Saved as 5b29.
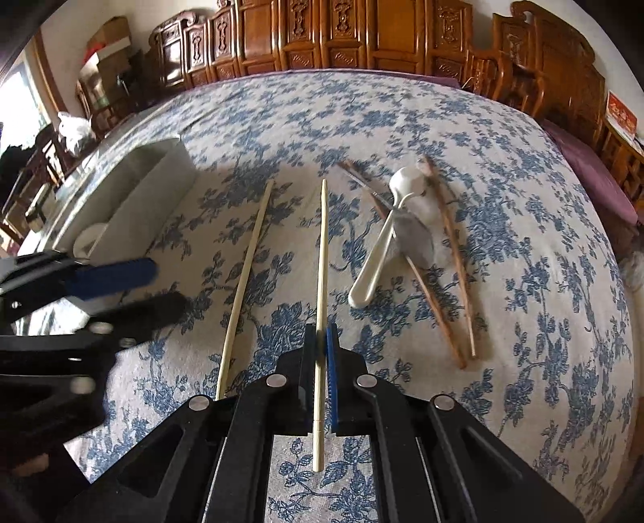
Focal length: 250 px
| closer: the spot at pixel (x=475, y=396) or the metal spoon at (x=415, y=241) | The spot at pixel (x=475, y=396). |
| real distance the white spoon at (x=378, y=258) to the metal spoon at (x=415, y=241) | 1.1 inches. |
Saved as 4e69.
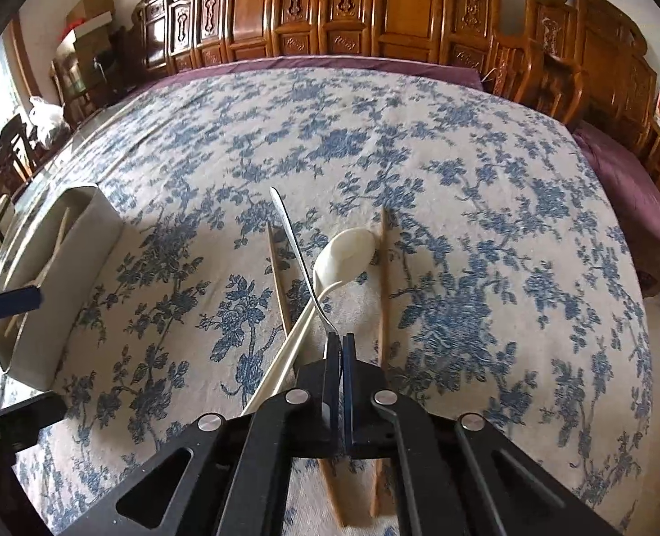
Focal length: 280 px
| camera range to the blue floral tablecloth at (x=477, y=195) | 8.5 inches. |
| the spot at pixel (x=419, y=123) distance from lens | 11.5 inches. |
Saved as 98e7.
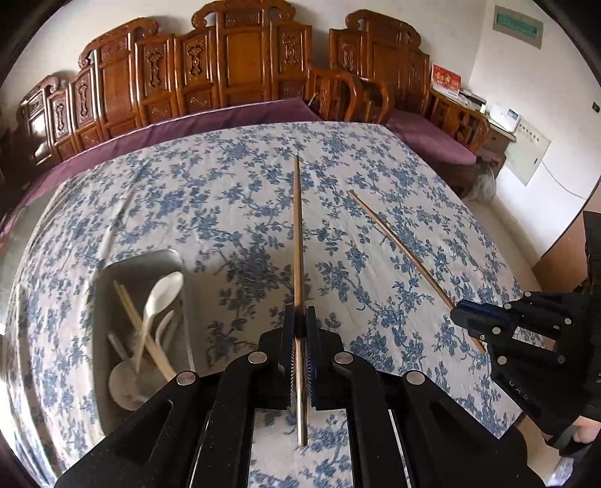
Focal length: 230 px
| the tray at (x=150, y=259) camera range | 8.9 inches. |
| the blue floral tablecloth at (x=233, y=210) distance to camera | 13.5 inches. |
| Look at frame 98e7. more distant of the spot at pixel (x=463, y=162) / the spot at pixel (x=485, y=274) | The spot at pixel (x=463, y=162). |
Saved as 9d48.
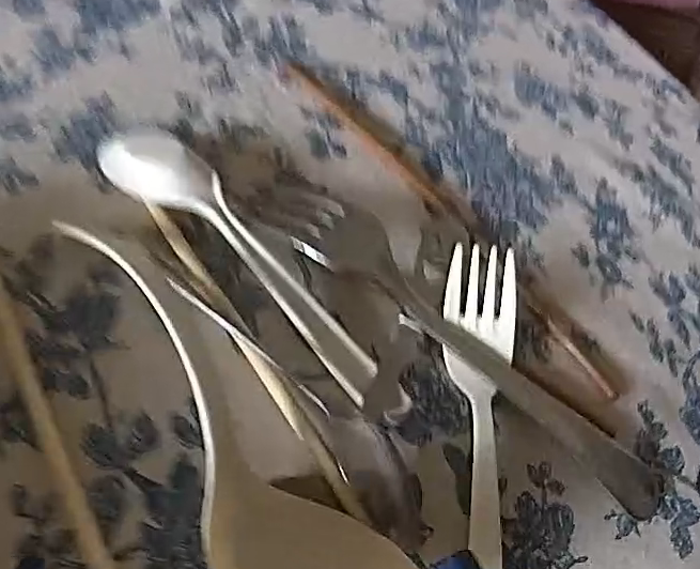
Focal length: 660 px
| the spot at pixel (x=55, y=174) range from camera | 9.1 inches. |
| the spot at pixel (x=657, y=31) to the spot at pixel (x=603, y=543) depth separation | 32.4 inches. |
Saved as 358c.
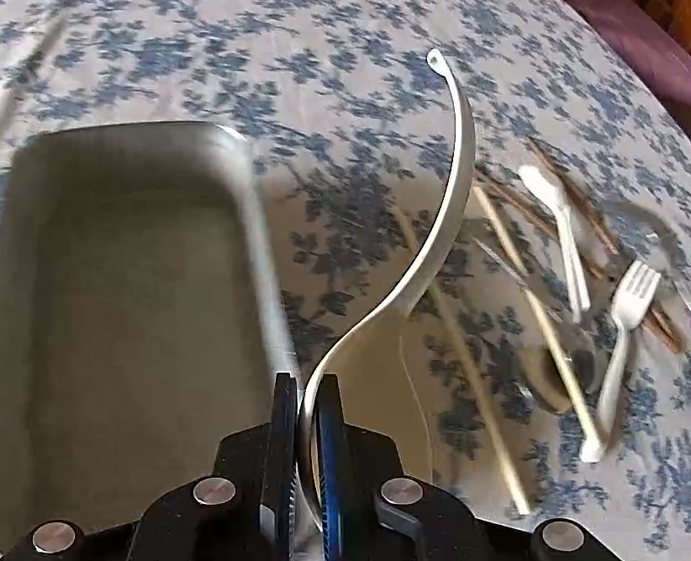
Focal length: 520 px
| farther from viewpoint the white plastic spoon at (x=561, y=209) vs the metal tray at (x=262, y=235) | The white plastic spoon. |
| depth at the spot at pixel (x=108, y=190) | 10.3 inches. |
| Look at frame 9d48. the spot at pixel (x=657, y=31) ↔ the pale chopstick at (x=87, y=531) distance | 46.3 inches. |
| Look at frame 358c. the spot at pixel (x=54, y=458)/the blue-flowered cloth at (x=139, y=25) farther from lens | The blue-flowered cloth at (x=139, y=25). |
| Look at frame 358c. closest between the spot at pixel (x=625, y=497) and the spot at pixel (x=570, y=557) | The spot at pixel (x=570, y=557). |
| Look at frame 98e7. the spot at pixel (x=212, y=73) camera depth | 32.2 inches. |
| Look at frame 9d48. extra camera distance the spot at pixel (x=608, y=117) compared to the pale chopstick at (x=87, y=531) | 7.8 inches. |
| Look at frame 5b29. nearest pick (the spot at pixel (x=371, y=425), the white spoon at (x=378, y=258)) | The spot at pixel (x=371, y=425). |
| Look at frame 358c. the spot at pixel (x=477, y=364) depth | 10.7 inches. |
